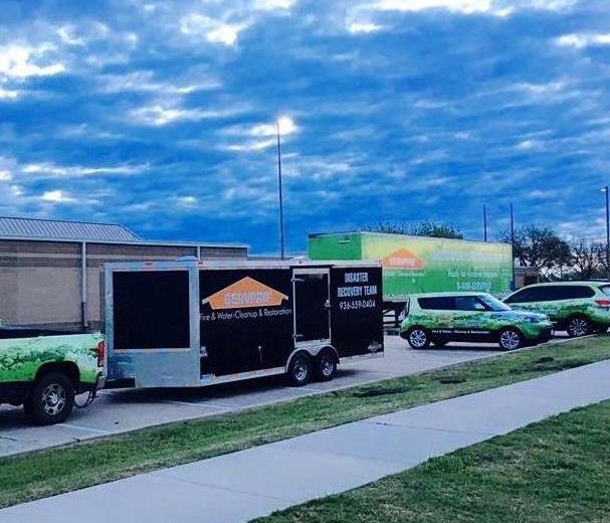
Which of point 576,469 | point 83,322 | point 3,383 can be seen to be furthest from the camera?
point 83,322

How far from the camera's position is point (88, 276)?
3618 centimetres

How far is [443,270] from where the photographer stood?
34.0 meters

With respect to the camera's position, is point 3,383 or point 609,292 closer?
point 3,383

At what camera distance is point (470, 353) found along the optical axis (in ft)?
69.0

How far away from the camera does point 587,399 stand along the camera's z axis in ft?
36.8

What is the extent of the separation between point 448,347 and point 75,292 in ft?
62.3

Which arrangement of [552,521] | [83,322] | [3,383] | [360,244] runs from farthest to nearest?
[83,322]
[360,244]
[3,383]
[552,521]

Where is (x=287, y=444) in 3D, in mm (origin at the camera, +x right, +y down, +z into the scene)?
(-179, 1910, 8405)

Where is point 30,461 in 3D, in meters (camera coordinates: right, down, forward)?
(-3.05, 2.21, 8.94)

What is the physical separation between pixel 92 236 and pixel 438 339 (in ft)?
129

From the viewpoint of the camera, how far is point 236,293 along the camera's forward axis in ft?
46.5

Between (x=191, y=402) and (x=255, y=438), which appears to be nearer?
(x=255, y=438)

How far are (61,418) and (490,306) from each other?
13646mm

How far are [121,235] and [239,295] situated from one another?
47626 mm

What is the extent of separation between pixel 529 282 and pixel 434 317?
40.1m

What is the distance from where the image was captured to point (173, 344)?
44.4ft

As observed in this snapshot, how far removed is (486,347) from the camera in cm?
2282

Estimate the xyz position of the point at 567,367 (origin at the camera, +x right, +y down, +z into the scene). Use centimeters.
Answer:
(500, 202, 1527)

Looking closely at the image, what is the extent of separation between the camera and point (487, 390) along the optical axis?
40.4 ft

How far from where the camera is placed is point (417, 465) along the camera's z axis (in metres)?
7.35

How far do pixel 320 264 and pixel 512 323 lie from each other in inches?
309

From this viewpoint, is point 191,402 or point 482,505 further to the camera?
point 191,402
